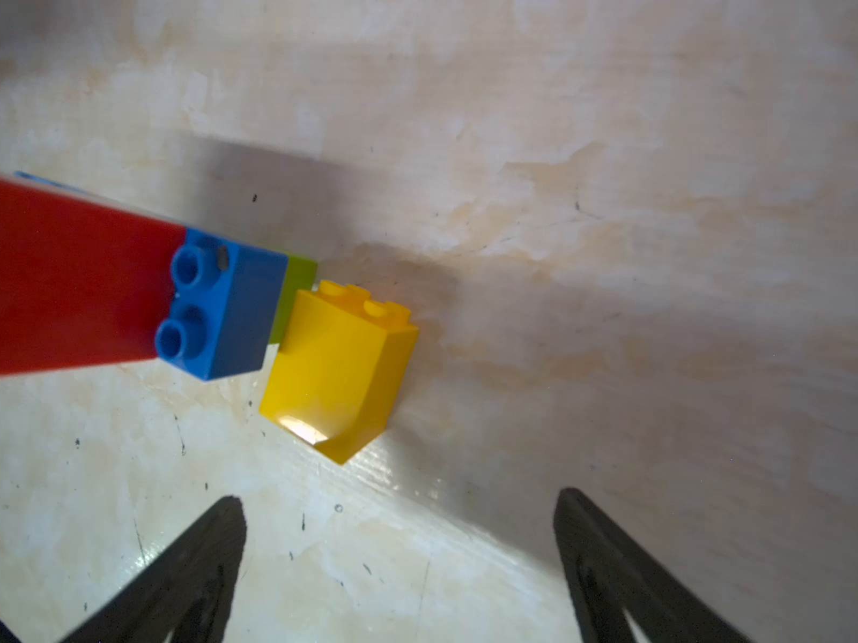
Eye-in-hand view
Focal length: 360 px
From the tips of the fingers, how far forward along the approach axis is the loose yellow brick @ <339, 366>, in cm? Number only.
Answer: 2.3
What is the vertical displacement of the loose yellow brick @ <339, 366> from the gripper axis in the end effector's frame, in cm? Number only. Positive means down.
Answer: -2.8
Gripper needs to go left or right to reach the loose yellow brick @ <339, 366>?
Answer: left
